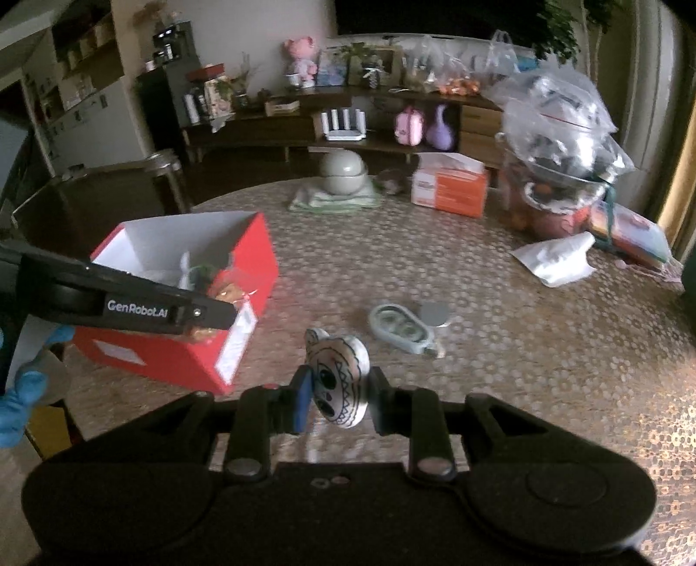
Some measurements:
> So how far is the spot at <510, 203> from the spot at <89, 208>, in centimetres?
312.7 centimetres.
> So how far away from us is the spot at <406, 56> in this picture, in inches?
57.3 inches.
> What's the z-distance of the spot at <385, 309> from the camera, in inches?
15.4 inches.
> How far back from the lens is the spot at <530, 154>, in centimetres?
40.0 centimetres.
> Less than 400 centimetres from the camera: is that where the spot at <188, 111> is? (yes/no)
Yes.
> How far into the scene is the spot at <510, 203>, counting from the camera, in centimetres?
50.1 centimetres.
